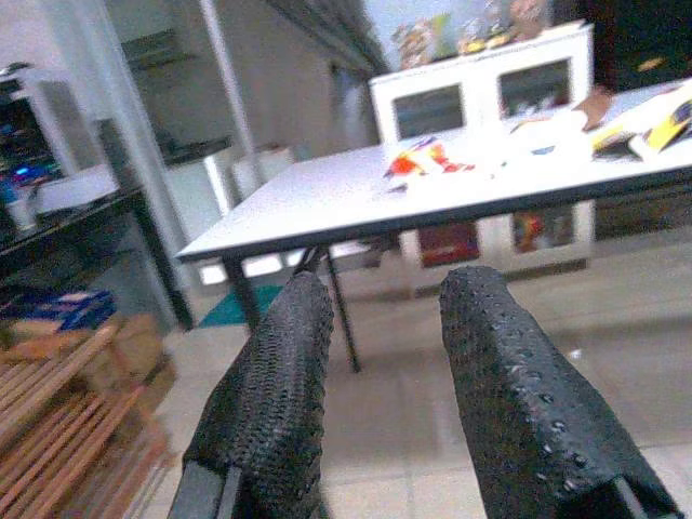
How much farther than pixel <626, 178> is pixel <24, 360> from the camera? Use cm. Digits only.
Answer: 46.0
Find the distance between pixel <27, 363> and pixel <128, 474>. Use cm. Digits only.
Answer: 42.3
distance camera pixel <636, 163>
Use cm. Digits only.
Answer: 59.3
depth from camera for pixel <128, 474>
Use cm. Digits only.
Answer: 120.9
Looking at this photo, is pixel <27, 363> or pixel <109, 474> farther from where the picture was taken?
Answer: pixel <109, 474>
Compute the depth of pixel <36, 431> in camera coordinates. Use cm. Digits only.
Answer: 106.7
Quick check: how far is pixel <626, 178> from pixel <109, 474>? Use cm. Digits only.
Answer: 136.6
